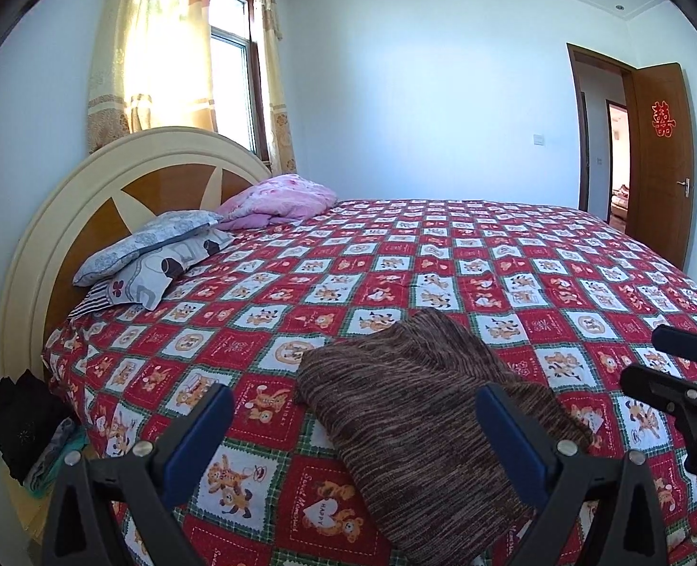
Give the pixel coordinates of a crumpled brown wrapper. I don't see a crumpled brown wrapper.
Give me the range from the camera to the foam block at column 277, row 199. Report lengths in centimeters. There isn't a foam block in this view.
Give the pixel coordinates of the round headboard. column 123, row 168
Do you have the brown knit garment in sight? Yes.
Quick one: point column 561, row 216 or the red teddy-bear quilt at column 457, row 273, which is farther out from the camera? Point column 561, row 216, by depth.
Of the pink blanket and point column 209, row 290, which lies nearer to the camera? Point column 209, row 290 is closer.
